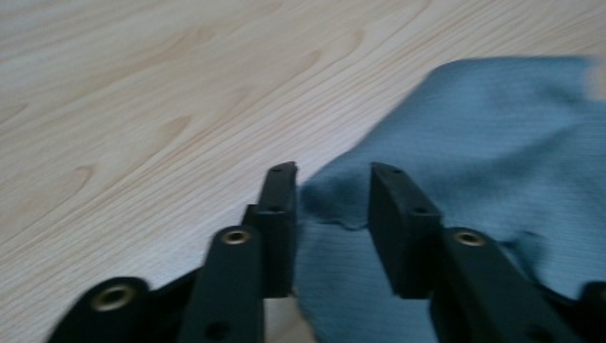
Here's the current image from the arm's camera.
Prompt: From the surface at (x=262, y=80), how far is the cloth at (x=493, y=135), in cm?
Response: 12.2 cm

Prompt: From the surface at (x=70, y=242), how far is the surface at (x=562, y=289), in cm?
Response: 18.0 cm

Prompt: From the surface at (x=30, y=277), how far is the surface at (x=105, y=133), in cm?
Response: 7.1 cm

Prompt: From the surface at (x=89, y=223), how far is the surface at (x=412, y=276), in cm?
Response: 13.1 cm

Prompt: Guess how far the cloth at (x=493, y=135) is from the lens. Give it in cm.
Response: 14.7 cm

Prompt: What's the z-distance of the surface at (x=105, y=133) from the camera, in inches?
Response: 6.2 in

